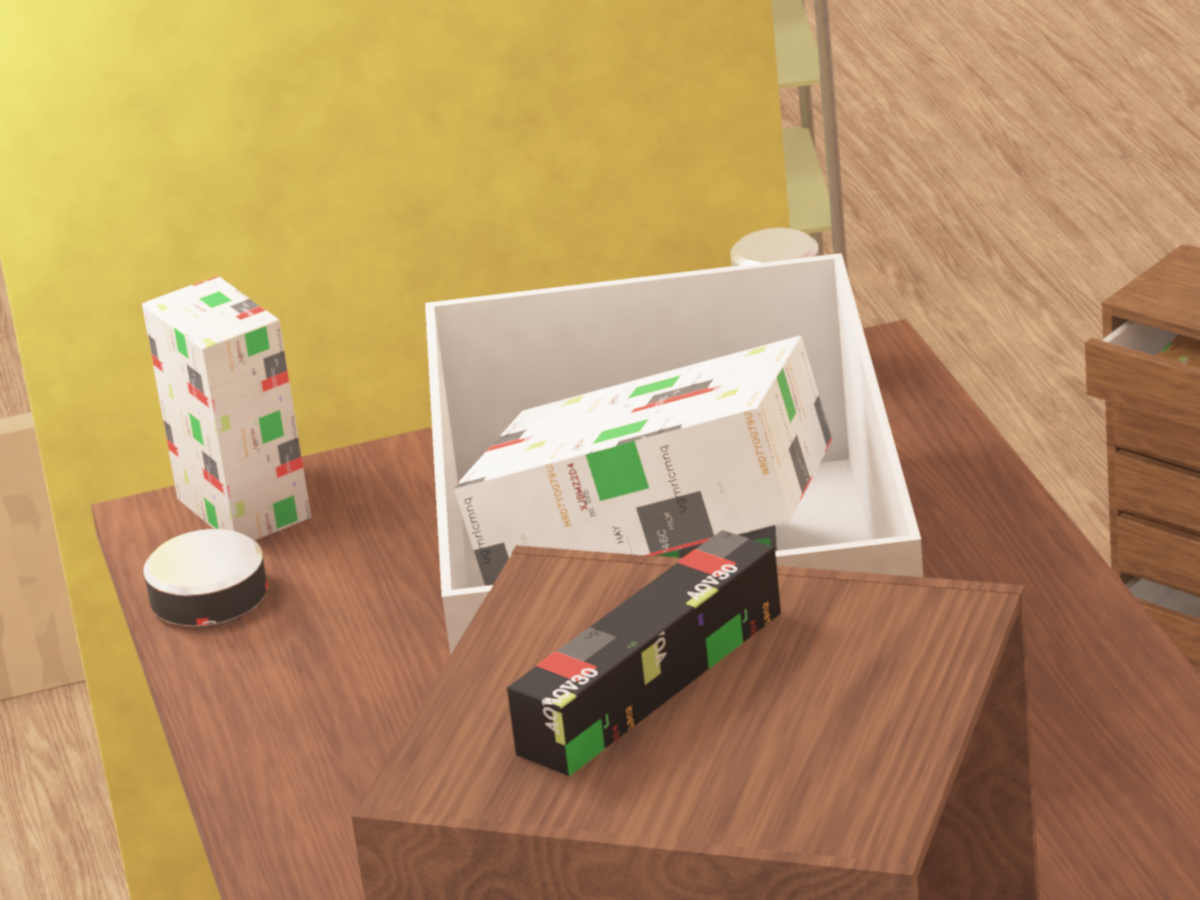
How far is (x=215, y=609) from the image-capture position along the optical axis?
102.35 inches

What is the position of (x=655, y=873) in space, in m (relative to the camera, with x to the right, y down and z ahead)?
(0.029, 0.218, 1.900)

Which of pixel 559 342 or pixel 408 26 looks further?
pixel 408 26

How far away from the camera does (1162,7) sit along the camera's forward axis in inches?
222.02

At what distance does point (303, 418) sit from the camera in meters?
3.179

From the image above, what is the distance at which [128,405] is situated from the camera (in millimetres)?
3126

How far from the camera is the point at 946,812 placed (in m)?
2.159

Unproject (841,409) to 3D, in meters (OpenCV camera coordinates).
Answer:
(0.177, -0.030, 2.698)

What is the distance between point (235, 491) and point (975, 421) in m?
0.553

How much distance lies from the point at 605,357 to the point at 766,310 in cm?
12.1

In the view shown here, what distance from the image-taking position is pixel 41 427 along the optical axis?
10.212ft

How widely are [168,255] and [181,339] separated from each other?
1.434ft

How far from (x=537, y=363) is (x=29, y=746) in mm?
1673

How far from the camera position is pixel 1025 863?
7.089 feet

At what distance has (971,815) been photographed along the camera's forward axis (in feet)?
7.070

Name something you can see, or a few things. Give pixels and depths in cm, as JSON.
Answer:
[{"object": "can", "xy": [205, 578], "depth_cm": 260.1}]

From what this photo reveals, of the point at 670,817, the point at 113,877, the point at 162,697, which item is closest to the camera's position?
the point at 670,817

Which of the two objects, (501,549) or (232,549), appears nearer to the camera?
(501,549)
